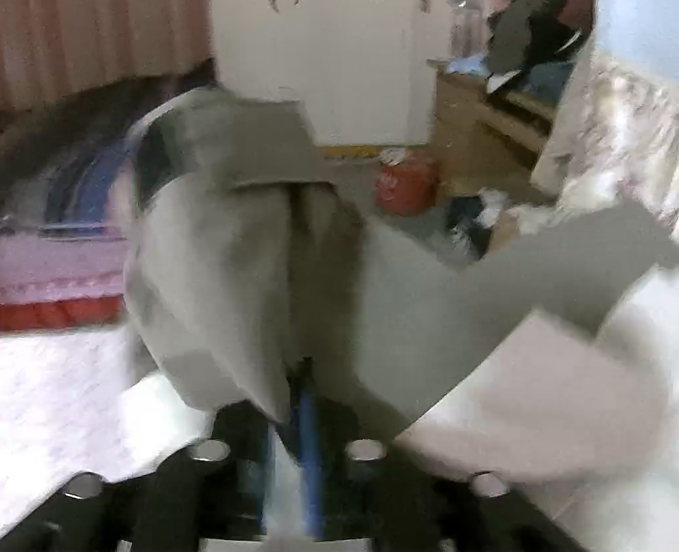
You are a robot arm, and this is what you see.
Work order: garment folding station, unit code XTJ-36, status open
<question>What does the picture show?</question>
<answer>A blurry view of a black gripper at a large grey-beige cloth in a cluttered room.</answer>
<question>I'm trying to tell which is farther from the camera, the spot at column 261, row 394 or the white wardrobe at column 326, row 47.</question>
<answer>white wardrobe at column 326, row 47</answer>
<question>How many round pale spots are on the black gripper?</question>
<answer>Four</answer>
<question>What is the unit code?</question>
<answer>XTJ-36</answer>
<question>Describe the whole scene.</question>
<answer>A black gripper at the bottom of the view is at a large grey-beige piece of fabric, with pale cloth around it. Behind it is a cluttered room with a bed-like surface covered in colourful textiles on the left, and a white cabinet, a red container and wooden furniture at the back. The image is somewhat blurry.</answer>
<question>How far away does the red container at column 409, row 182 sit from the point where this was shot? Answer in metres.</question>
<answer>1.87</answer>
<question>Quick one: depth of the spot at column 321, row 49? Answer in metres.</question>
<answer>2.07</answer>
